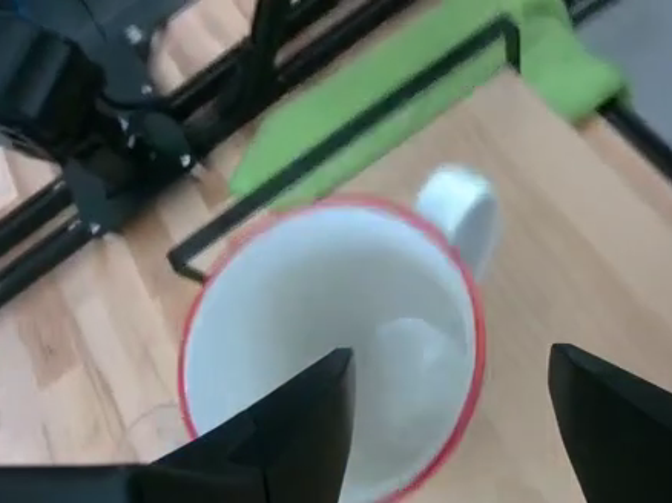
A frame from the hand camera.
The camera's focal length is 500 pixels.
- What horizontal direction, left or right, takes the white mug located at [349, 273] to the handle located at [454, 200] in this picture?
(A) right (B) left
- A
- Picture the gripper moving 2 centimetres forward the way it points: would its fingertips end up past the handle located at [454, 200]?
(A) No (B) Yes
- A
